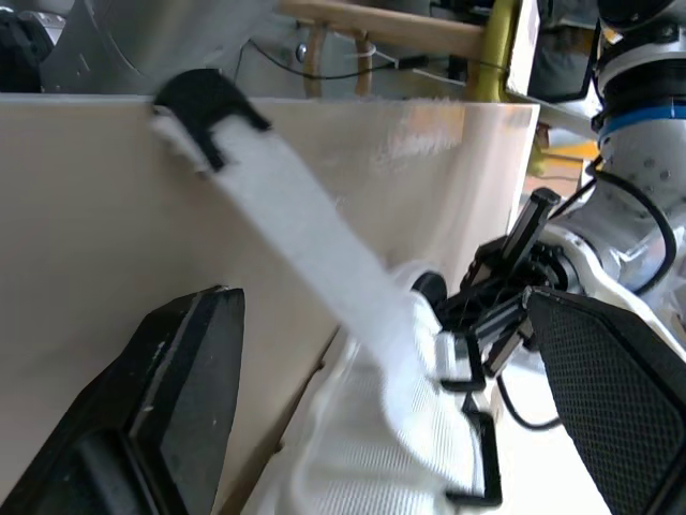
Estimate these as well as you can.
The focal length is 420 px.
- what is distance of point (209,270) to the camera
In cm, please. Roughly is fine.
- 9 cm, roughly.
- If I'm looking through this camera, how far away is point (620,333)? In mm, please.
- Maybe 72 mm.
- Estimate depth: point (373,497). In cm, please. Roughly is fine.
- Approximately 12 cm.
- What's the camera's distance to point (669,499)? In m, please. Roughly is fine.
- Its depth is about 0.06 m.
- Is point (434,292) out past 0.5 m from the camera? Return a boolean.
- false
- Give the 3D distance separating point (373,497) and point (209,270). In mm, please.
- The distance is about 80 mm.
